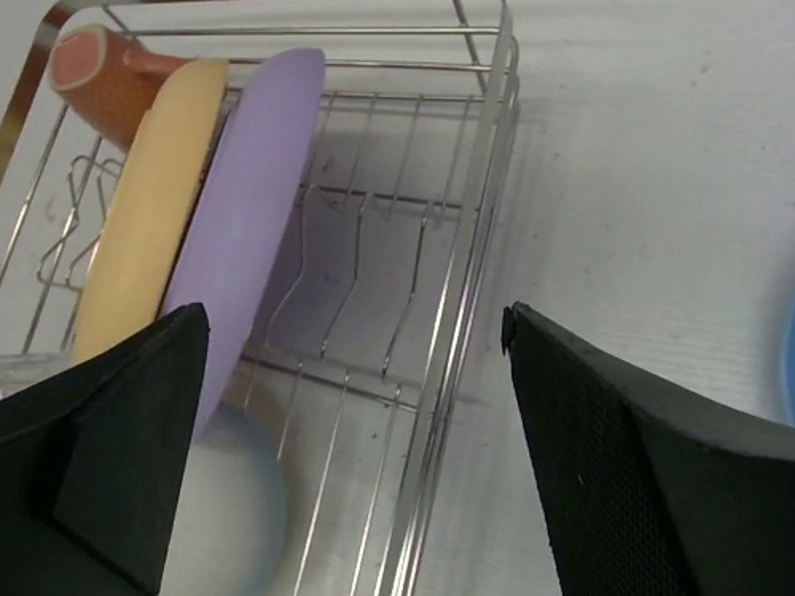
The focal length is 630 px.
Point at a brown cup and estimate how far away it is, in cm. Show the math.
Pixel: (107, 77)
Endpoints: (79, 115), (130, 40)
Size in the image = √((130 − 79)² + (115 − 40)²) = 91 px
Real size ≈ 5.4 cm
Depth = focal length × real size ÷ size in the image = 630 × 5.4 ÷ 91 = 37.4 cm
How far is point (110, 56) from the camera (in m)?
0.358
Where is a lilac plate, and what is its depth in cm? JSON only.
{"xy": [244, 206], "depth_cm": 21.8}
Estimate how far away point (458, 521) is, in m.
0.313
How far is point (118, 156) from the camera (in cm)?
49.8
